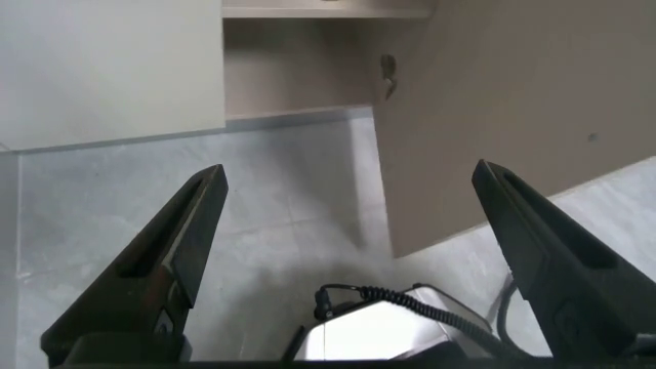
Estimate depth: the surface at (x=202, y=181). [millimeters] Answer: That's 154 mm.
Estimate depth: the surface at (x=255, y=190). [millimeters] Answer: That's 811 mm.
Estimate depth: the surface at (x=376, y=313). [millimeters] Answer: That's 544 mm.
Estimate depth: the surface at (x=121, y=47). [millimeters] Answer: That's 452 mm.
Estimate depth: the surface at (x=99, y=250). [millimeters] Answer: That's 676 mm.
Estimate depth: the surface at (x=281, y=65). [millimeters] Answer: That's 790 mm.
